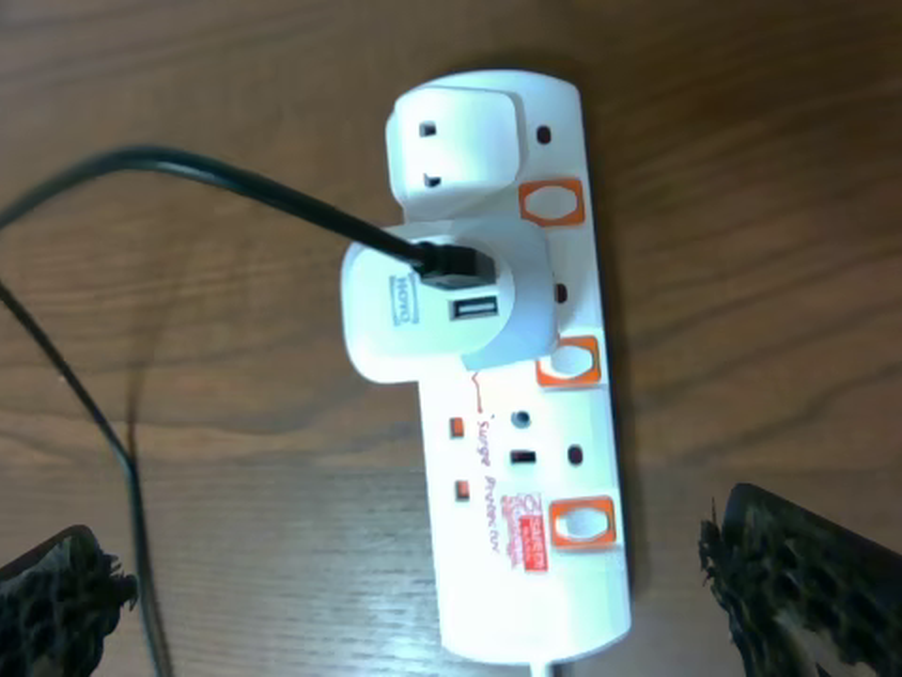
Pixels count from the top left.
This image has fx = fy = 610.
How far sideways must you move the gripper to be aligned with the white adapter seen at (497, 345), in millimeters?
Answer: 32 right
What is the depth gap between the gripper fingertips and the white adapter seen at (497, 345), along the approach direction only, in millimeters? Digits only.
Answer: 92
